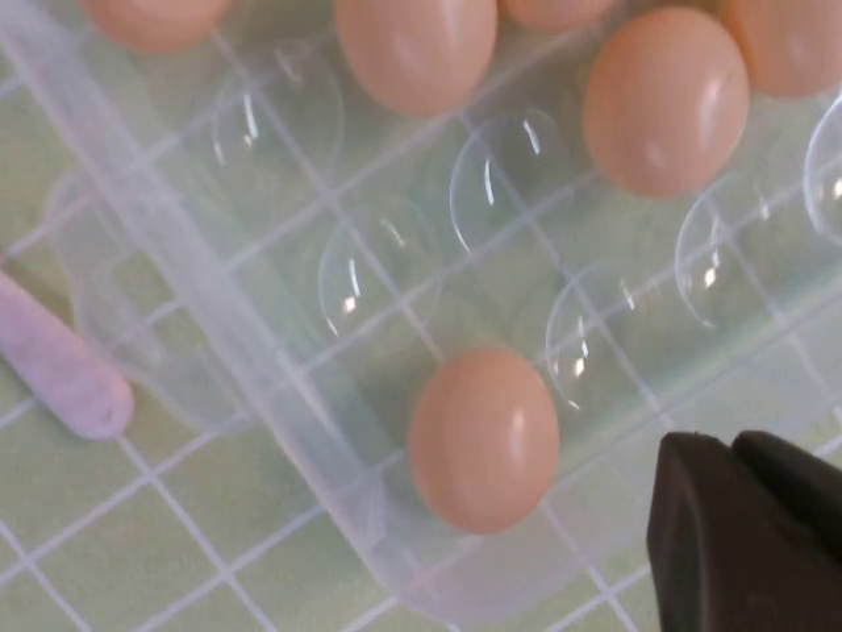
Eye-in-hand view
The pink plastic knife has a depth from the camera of 24 cm.
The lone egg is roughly 4 cm across.
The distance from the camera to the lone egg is 22 cm.
